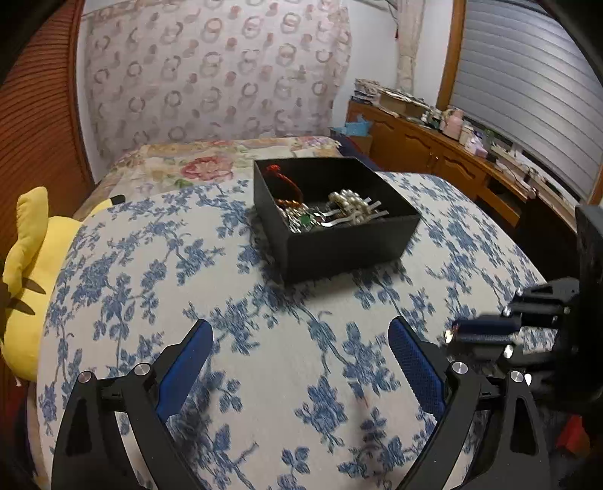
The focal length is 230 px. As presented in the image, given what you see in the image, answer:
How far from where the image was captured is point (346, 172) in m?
0.274

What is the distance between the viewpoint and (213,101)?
1.499 m

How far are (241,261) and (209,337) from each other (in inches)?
4.04

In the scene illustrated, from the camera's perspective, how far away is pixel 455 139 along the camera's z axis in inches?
49.11

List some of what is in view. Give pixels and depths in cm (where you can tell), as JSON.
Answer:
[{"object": "patterned curtain", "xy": [211, 75], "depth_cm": 133.5}, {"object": "yellow plush toy", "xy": [26, 271]}, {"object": "wooden sideboard", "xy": [452, 162], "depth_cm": 112.8}, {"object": "black open box", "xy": [339, 234], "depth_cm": 16.6}]

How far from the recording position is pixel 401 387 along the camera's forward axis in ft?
0.445

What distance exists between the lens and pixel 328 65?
1.533 metres

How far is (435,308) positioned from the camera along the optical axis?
187 millimetres

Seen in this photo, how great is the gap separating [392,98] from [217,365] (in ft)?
6.539

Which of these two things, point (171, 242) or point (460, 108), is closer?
point (171, 242)

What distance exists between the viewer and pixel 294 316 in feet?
0.564

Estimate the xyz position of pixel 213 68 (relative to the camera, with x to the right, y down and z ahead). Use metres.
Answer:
(-0.704, -1.500, 1.292)

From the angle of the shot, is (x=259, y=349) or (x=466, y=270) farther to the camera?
(x=466, y=270)

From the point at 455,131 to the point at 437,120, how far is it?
11.03 inches

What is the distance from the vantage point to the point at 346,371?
144mm

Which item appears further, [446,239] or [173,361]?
[446,239]

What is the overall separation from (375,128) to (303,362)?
2014mm

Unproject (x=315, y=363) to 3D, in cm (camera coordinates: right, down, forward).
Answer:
(1.0, 7.3, 14.7)
